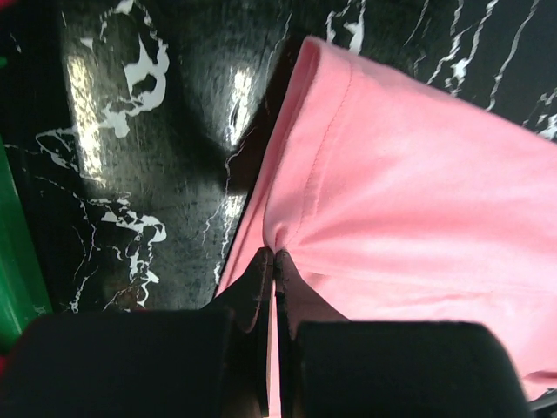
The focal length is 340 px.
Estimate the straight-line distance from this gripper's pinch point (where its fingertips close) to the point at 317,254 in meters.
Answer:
0.04

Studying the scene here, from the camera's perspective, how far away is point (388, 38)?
15.5cm

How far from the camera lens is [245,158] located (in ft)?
0.54

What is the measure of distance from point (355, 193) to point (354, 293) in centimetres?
7.3

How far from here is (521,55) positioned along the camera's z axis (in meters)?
0.18

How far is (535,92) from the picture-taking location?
20.1 cm

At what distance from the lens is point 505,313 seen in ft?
0.90

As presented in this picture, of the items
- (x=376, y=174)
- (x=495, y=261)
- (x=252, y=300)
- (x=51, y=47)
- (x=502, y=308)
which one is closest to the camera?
(x=252, y=300)

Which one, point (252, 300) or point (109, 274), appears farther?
point (109, 274)

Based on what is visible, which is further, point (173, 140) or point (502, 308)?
point (502, 308)

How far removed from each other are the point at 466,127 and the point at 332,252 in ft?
0.31

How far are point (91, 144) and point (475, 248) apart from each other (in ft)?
0.72

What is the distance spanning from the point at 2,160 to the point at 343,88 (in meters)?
0.14

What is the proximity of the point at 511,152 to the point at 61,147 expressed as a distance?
0.23m

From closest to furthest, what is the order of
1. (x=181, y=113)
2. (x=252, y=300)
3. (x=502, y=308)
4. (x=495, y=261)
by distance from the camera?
(x=252, y=300) < (x=181, y=113) < (x=495, y=261) < (x=502, y=308)

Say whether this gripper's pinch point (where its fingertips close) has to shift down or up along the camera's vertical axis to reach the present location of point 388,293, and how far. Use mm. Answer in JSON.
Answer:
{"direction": "down", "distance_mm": 33}

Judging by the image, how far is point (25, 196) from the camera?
14.3 cm

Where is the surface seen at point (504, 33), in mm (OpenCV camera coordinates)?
(115, -92, 172)

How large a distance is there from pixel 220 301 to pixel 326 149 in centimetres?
9.0

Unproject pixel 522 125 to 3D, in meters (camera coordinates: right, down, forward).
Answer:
(0.153, -0.055, 0.212)

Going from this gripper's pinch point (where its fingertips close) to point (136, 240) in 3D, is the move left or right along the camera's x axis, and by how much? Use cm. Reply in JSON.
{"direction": "left", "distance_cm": 7.0}

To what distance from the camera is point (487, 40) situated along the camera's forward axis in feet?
0.56

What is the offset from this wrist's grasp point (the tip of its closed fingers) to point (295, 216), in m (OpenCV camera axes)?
(0.009, -0.017, 0.010)

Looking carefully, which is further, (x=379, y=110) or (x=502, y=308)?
(x=502, y=308)

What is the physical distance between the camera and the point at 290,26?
0.14 meters

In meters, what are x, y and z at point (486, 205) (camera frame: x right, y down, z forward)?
(0.127, -0.004, 0.206)

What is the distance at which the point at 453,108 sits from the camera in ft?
0.55
